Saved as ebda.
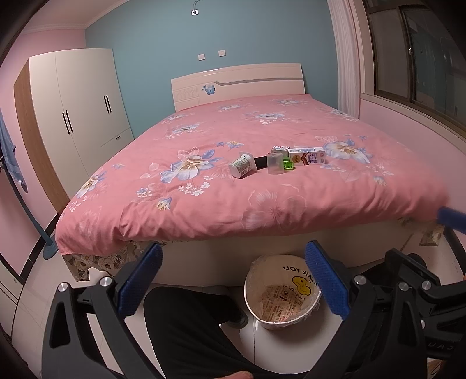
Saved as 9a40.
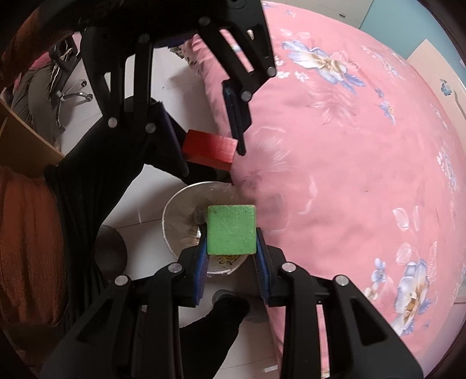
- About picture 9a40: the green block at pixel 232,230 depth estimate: 10 cm
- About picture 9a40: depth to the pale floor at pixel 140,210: 73 cm
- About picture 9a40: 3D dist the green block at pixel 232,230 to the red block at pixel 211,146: 6 cm
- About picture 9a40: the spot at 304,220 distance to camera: 19 cm
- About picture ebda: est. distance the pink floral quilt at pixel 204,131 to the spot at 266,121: 38 cm
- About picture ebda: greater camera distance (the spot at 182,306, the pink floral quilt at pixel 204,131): the pink floral quilt at pixel 204,131
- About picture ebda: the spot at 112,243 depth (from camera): 43 cm
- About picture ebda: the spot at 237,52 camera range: 178 cm
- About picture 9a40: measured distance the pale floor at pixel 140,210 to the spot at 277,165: 71 cm
